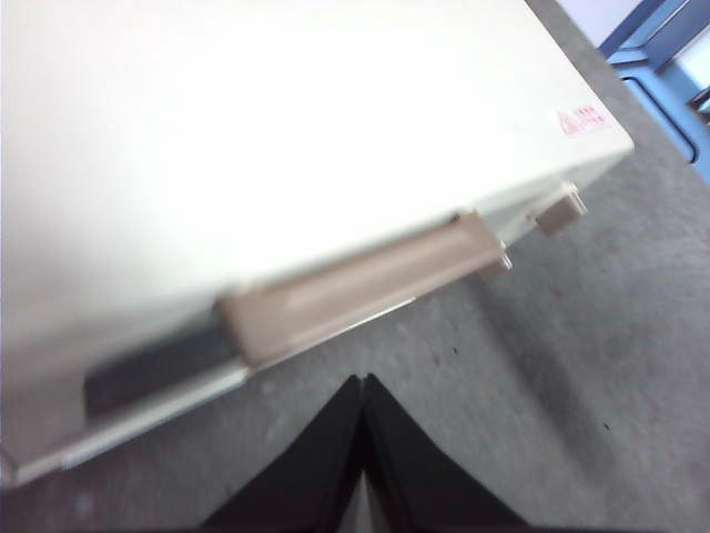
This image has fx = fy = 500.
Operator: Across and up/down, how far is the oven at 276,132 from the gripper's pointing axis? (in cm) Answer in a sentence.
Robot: The gripper should go 3.5 cm to the left and 5.1 cm up.
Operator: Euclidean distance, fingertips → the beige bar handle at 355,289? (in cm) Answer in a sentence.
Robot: The gap between the jaw tips and the beige bar handle at 355,289 is about 7.4 cm.
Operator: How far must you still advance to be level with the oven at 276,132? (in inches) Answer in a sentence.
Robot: The gripper's remaining advance to be level with the oven at 276,132 is 3.8 in.
